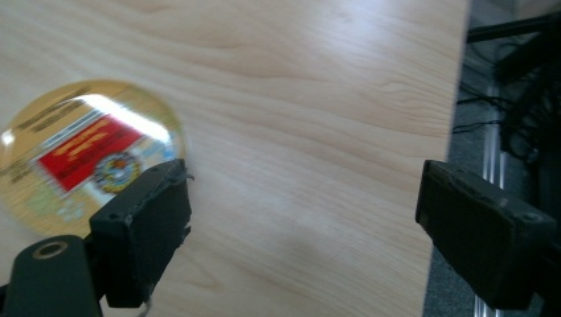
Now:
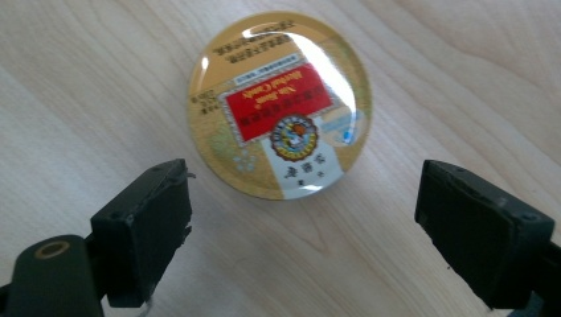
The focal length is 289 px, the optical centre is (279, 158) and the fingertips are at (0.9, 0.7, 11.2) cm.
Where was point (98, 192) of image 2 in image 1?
out of view
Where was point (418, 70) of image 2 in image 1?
[232, 99]
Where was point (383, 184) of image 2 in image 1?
[244, 196]
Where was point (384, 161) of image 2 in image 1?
[236, 177]
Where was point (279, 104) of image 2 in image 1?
[94, 150]
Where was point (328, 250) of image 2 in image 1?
[218, 282]
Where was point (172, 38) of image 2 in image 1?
out of view
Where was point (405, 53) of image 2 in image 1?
[216, 92]
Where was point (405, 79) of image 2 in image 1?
[224, 109]
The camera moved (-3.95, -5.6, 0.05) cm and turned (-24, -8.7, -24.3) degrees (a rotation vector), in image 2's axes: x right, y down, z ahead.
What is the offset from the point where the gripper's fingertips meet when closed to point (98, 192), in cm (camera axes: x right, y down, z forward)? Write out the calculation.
Match in image 1: out of view, so can't triangulate
Depth by eye: about 12.3 cm
Right of the camera = (x - centre x) * depth / focal length = (98 - 279) * 12.3 / 289 = -7.7 cm
Down from the camera = (y - centre y) * depth / focal length = (192 - 158) * 12.3 / 289 = 1.4 cm
From the fingertips = (right, down, depth) - fingertips = (-7.7, 1.4, 12.3) - (0.9, 0.7, 11.2) = (-8.6, 0.7, 1.1) cm
Would closing now pinch that exact spot? no
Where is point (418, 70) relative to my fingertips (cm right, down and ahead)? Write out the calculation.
Match in image 1: (232, 99)
Lens distortion: small
Corrected for the turn = (232, 99) rotated by (24, 8.7, 24.3) degrees = (334, -52)
Disparity in y = -52 - 70 = -122 px
Pixels from centre = -52 - 158 = -210 px
Depth = (focal length * move down - pixels from centre * move ahead) / disparity = (289 * (-5.6) - (-210) * 0.05) / (-122) = (-1618.4 - (-10.5)) / (-122) = -1607.9 / (-122) = 13.2 cm
Right of the camera = (x - centre x) * depth / focal length = (418 - 279) * 13.2 / 289 = 6.3 cm
Down from the camera = (y - centre y) * depth / focal length = (70 - 158) * 13.2 / 289 = -4.0 cm
From the fingertips = (right, down, depth) - fingertips = (6.3, -4.0, 13.2) - (0.9, 0.7, 11.2) = (5.4, -4.7, 2.0) cm
Would closing now pinch that exact spot? no
